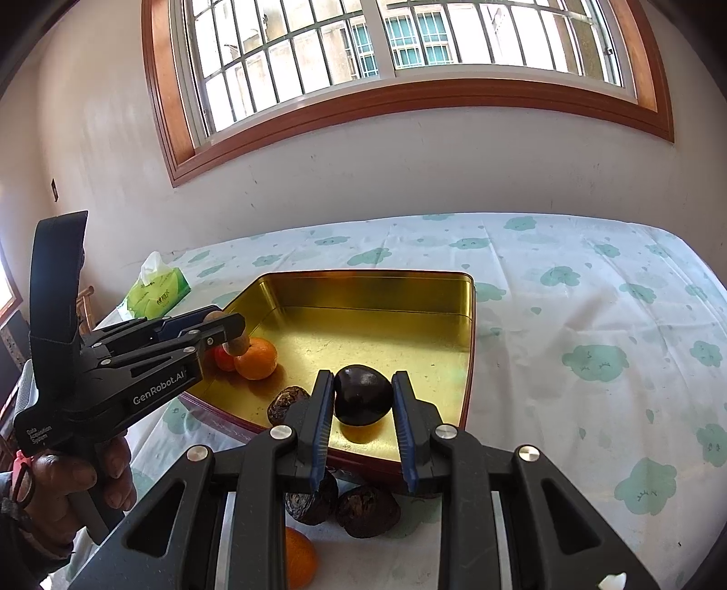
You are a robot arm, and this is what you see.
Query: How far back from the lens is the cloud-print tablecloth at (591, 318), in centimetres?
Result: Approx. 21.5 centimetres
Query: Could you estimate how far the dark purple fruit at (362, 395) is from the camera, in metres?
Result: Approx. 0.109 metres
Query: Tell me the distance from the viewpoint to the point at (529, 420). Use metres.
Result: Approx. 0.159 metres
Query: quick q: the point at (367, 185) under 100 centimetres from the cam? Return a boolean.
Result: True
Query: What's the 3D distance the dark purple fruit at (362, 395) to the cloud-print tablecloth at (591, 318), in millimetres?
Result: Approx. 258 millimetres
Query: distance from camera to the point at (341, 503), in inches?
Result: Approx. 5.0 inches
